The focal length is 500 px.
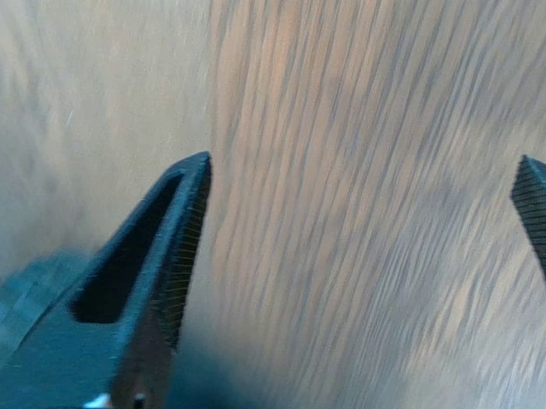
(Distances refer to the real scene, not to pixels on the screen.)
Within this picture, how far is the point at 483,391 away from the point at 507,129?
0.598ft

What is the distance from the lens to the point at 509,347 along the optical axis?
27.2 centimetres

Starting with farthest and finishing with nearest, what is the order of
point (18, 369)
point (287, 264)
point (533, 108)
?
point (287, 264), point (533, 108), point (18, 369)

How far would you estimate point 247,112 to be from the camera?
0.923ft

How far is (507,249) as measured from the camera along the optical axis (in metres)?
0.238

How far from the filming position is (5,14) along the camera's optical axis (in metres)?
0.347

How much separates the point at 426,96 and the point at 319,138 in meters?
0.065

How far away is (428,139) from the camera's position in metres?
0.228

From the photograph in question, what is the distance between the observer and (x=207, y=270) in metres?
0.393

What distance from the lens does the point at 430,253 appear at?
266 millimetres

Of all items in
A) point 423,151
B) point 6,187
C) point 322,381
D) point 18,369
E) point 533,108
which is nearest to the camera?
point 18,369

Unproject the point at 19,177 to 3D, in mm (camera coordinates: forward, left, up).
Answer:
(472, 224, 25)

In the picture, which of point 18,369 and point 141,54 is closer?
point 18,369

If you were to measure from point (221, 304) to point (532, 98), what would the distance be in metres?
0.290

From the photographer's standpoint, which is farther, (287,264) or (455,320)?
(287,264)

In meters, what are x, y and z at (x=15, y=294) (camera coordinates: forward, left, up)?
(0.398, 0.191, -0.067)

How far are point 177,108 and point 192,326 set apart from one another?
224 mm

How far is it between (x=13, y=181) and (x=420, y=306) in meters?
0.382

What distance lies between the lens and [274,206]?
31.3 centimetres

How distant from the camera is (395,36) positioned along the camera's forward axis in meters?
0.209

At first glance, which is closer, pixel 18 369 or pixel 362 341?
pixel 18 369

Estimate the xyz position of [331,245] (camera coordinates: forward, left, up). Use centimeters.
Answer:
(30.4, -3.6, -2.4)

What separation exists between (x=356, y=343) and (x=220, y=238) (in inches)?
4.71
